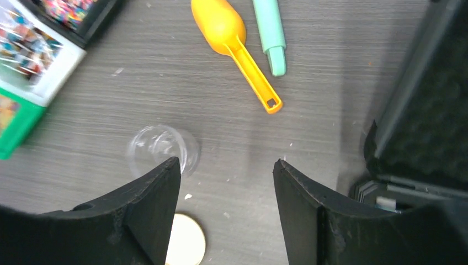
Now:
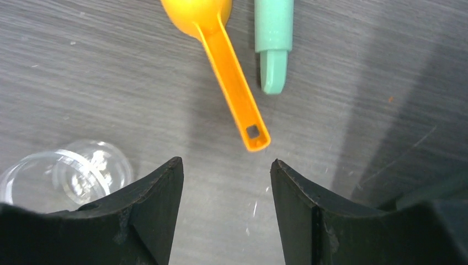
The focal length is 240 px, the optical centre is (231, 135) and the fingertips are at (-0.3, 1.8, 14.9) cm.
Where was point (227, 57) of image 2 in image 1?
[248, 62]
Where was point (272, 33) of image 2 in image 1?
[269, 38]
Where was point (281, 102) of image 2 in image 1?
[289, 82]
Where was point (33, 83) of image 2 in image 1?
[141, 101]
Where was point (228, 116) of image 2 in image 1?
[255, 97]
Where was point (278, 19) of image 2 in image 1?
[271, 29]
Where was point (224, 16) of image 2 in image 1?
[242, 38]
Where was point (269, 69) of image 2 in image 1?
[272, 60]
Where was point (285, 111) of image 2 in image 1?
[293, 87]
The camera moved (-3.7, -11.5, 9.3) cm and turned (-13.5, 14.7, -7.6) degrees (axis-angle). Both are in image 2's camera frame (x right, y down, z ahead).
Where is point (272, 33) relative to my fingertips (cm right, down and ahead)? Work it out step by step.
In image 1: (269, 38)
Lens distortion: small
Without the rotation = (269, 38) rotated by (13.5, -14.7, 7.6) degrees = (226, -31)
Shift in y = -31 - 33 = -64 px
Pixels from centre = -31 - 135 = -166 px
Depth = (focal length · move down - pixels from centre · move ahead) / shift = (240 · (-11.5) - (-166) · 9.3) / (-64) = (-2760 - (-1543.8)) / (-64) = -1216.2 / (-64) = 19.0 cm
Right of the camera ≈ 3.4 cm
Down from the camera ≈ -8.2 cm
Offset = (right, down, depth) - fingertips = (3.4, -8.2, 19.0) - (-0.3, 1.8, 14.9) = (3.7, -10.0, 4.1) cm
If I closed now, would that point be between the fingertips? no
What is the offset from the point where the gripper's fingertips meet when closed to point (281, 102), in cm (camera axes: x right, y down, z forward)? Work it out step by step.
In image 1: (289, 82)
Lens distortion: small
Without the rotation = (289, 82) rotated by (13.5, -14.7, 7.6) degrees = (239, 26)
Shift in y = 26 - 102 = -76 px
Pixels from centre = 26 - 135 = -109 px
Depth = (focal length · move down - pixels from centre · move ahead) / shift = (240 · (-11.5) - (-109) · 9.3) / (-76) = (-2760 - (-1013.7)) / (-76) = -1746.3 / (-76) = 23.0 cm
Right of the camera = (x - centre x) · depth / focal length = (281 - 231) · 23.0 / 240 = 4.8 cm
Down from the camera = (y - centre y) · depth / focal length = (102 - 135) · 23.0 / 240 = -3.2 cm
Offset = (right, down, depth) - fingertips = (4.8, -3.2, 23.0) - (-0.3, 1.8, 14.9) = (5.1, -5.0, 8.1) cm
If I closed now, would that point be between the fingertips? no
